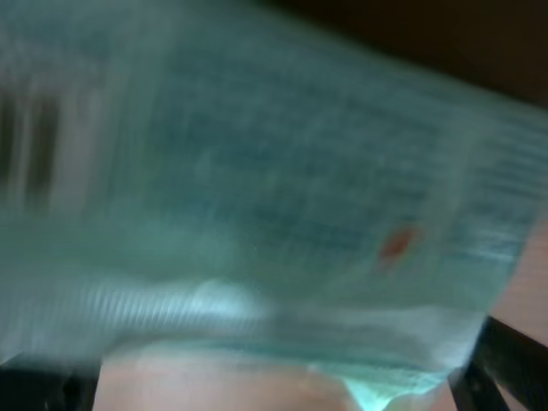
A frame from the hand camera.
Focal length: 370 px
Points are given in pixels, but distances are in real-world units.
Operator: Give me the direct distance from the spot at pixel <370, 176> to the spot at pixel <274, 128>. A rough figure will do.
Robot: 26 millimetres or so.
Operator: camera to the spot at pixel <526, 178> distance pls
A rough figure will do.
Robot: It's 93 millimetres away.
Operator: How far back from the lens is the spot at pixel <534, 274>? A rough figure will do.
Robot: It's roughly 121 millimetres from the lens.
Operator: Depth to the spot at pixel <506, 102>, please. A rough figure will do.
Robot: 78 millimetres or so.
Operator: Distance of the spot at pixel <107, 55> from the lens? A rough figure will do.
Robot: I'd say 61 millimetres.
